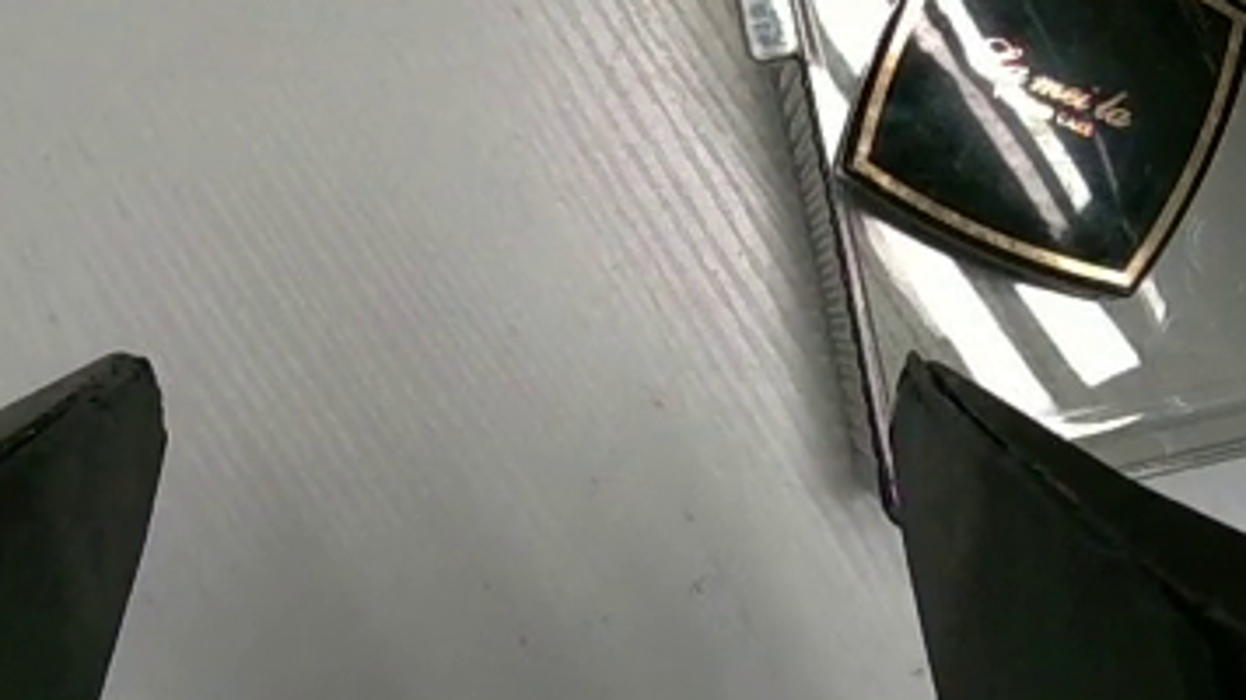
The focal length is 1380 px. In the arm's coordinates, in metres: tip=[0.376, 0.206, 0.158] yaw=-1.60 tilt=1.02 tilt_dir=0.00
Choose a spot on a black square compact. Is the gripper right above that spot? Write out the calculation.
Black square compact: at (1044, 92)
Where the gripper would land: (581, 409)
Offset right in the picture ≈ 0.090 m
Offset up in the picture ≈ 0.062 m
Picture right, in the arm's axes = (cos(yaw), sin(yaw)) = (cos(-1.60), sin(-1.60)) = (-0.029, -1.000)
Picture up, in the arm's axes = (-sin(yaw), cos(yaw)) = (1.000, -0.029)
Move = offset right × picture right + offset up × picture up = 0.090 × (-0.029, -1.000) + 0.062 × (1.000, -0.029) = (0.059, -0.092) m
Goal = tip + move = (0.376, 0.206) + (0.059, -0.092) = (0.435, 0.114) m
Length of the move = √(0.059² + (-0.092)²) = 0.109 m
Lined up (within 0.02 m)? 0.109 ≥ 0.02, so no
